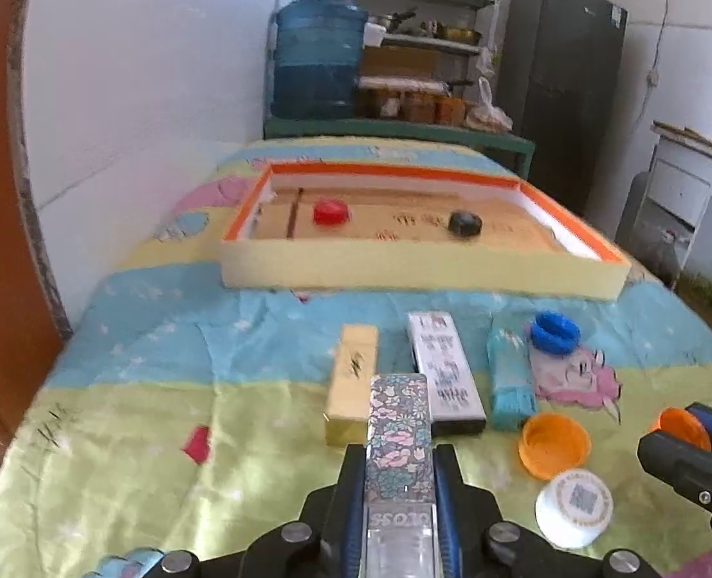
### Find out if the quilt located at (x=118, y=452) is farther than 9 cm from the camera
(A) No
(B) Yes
(B) Yes

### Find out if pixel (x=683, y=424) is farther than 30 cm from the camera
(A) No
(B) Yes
(A) No

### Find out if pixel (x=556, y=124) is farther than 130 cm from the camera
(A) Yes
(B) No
(A) Yes

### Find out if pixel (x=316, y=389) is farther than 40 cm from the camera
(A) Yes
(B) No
(B) No

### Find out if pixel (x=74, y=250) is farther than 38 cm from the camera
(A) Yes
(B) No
(B) No

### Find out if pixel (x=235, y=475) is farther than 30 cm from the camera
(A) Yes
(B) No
(B) No

